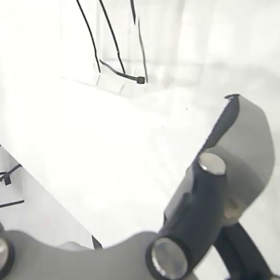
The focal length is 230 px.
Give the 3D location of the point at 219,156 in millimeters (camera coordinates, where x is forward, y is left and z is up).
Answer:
(88, -26, -4)

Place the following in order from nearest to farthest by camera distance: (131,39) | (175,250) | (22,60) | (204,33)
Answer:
(175,250), (204,33), (131,39), (22,60)

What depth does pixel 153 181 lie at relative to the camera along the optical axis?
0.776ft

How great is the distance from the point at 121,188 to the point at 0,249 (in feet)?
0.71

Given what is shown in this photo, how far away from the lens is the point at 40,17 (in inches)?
11.04

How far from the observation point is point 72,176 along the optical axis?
0.35m

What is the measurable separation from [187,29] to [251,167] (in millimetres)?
118

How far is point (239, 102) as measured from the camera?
10.1 centimetres

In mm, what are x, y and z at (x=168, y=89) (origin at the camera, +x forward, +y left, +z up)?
(193, -22, 44)

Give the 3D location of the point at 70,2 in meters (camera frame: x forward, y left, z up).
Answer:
(0.232, 0.081, 0.160)

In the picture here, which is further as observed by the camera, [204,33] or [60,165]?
[60,165]

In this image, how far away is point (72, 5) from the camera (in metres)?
0.23

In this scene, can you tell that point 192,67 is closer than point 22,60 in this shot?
Yes

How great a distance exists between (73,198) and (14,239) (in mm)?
312

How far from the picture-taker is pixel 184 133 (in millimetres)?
198

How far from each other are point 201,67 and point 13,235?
0.15 metres

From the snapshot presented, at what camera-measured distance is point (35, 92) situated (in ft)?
1.20

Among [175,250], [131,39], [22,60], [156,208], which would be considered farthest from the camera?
[22,60]

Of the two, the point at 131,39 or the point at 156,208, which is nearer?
the point at 131,39

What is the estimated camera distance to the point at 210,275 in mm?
218

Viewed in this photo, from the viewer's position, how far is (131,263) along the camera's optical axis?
0.06 m

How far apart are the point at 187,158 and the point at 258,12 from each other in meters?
0.12

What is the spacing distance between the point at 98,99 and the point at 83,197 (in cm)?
15.6
